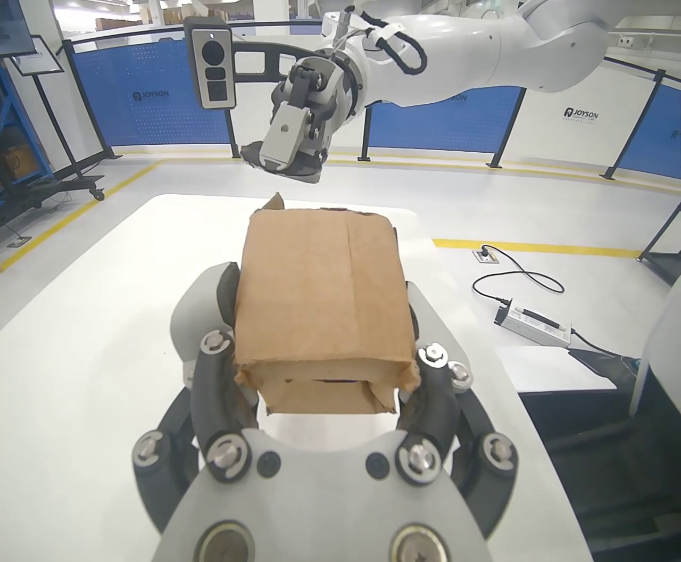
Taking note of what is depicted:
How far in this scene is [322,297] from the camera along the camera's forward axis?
10.0cm

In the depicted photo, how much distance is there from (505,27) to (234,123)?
301.2 centimetres

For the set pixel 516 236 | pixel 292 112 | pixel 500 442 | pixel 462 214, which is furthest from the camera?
pixel 462 214

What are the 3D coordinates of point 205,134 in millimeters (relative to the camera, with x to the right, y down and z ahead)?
(-1302, -1654, 2701)

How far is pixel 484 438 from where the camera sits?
7.0 cm

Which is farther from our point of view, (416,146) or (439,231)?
(416,146)

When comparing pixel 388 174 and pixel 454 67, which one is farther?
pixel 388 174

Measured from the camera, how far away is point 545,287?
4.303 feet

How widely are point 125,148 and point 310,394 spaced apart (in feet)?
12.914

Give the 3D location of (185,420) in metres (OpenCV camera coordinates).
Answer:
(-0.044, 0.043, 0.079)

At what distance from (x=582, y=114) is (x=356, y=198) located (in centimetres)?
271.4

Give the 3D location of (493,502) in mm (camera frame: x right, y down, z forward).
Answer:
(42, 54, 58)

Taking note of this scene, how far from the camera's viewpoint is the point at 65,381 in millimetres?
236

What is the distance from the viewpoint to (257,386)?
3.59 inches

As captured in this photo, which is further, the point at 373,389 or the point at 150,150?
the point at 150,150

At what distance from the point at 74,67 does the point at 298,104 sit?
3.834 metres

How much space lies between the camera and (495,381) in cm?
26.8

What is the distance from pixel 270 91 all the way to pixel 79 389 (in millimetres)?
2975

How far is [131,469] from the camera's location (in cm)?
18.8

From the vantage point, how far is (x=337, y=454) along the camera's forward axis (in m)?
0.060

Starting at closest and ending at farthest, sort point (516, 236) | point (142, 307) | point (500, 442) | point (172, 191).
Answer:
point (500, 442), point (142, 307), point (516, 236), point (172, 191)

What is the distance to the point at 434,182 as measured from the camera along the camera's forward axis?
2.384m

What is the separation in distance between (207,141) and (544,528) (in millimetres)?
3467
